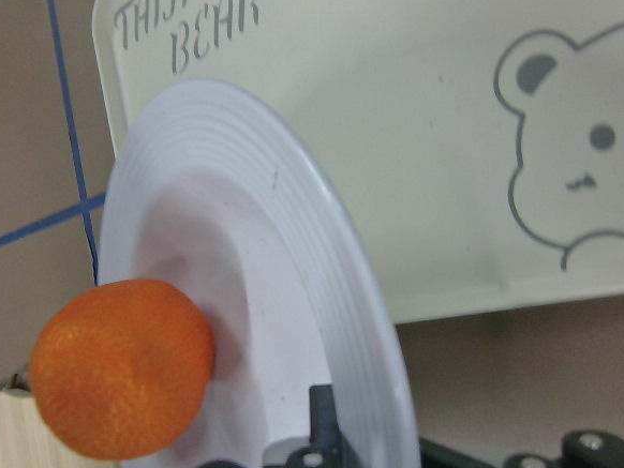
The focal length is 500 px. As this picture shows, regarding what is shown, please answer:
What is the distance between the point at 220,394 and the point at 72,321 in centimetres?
6.6

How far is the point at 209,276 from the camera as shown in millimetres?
200

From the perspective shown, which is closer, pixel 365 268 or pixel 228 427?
pixel 365 268

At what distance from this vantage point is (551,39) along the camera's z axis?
8.33 inches

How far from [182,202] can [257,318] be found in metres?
0.05

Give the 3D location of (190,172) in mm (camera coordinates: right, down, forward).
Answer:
(-42, -21, 171)

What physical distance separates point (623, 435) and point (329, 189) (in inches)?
7.00

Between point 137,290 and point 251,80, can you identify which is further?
point 251,80

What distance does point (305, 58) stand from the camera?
27.8 centimetres

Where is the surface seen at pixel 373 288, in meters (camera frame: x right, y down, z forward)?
(0.014, 0.013, 0.115)

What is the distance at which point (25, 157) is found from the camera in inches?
17.81

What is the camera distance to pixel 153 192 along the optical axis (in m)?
0.20

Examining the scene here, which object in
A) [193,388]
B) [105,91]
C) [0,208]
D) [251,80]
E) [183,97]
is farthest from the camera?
[0,208]

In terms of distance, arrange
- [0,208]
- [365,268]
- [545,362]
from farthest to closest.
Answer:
[0,208]
[545,362]
[365,268]

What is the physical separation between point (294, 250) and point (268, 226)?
28 millimetres

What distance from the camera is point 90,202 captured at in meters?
0.40

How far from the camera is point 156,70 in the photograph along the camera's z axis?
34.6 centimetres

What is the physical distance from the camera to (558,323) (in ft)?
0.71

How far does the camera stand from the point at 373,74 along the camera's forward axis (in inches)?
10.08

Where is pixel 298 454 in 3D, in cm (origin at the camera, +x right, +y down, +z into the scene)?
(-0.3, 5.0, 11.3)

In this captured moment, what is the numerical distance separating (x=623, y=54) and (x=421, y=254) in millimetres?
117

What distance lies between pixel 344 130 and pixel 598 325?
150 mm

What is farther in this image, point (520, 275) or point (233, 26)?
point (233, 26)
